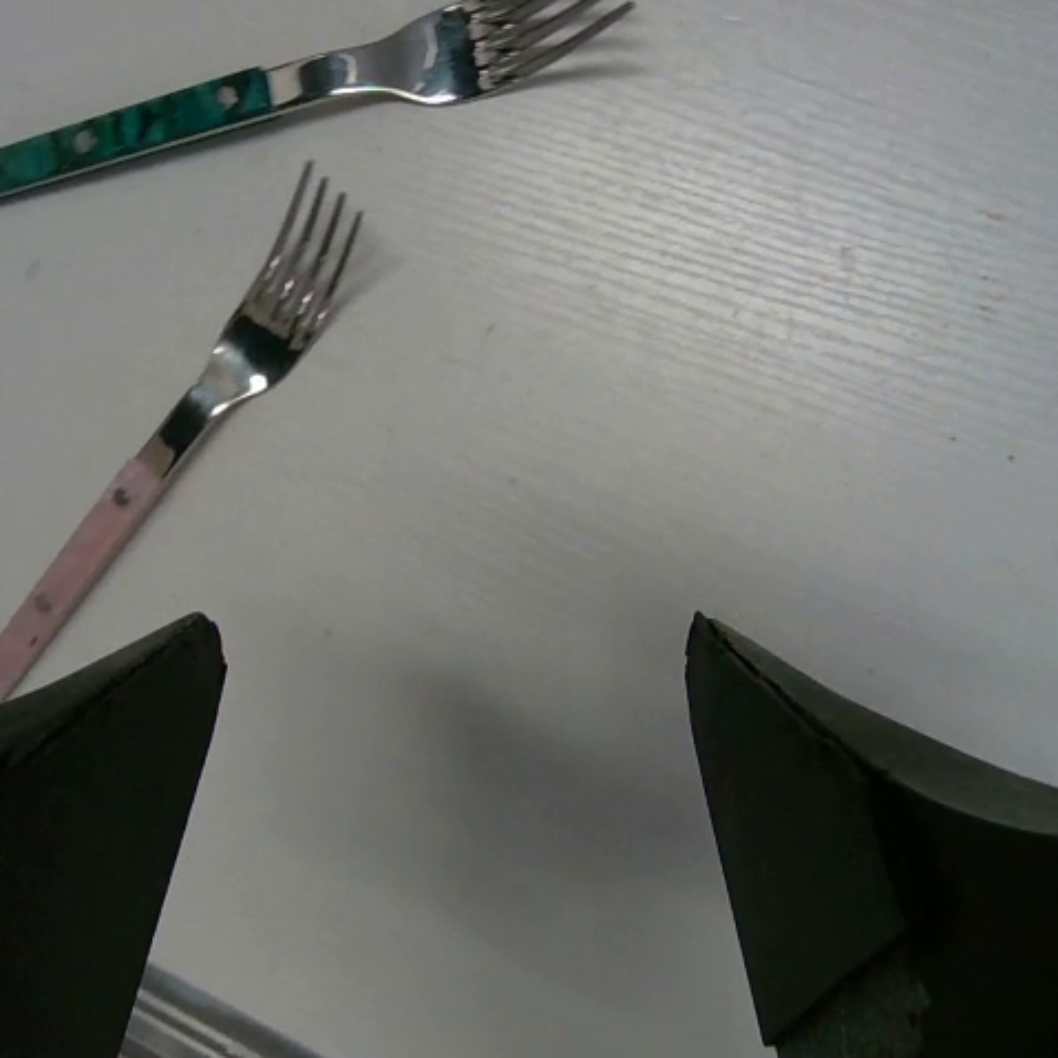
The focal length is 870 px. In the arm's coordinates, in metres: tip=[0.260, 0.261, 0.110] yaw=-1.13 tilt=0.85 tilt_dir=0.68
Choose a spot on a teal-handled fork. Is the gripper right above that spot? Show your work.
Teal-handled fork: pixel (471, 49)
Where the gripper would land: (553, 580)
Gap right in the image ≈ -0.022 m
Gap up in the image ≈ 0.140 m
Image right, in the arm's axes = (cos(yaw), sin(yaw)) = (cos(-1.13), sin(-1.13)) = (0.427, -0.904)
Image up, in the arm's axes = (-sin(yaw), cos(yaw)) = (0.904, 0.427)
Move = gap right * image right + gap up * image up = -0.022 * (0.427, -0.904) + 0.140 * (0.904, 0.427) = (0.117, 0.080) m
Target = tip + move = (0.260, 0.261) + (0.117, 0.080) = (0.377, 0.341) m
Distance to move = sqrt(0.117^2 + 0.080^2) = 0.142 m
Lined up (within 0.02 m)? 0.142 >= 0.02, so no
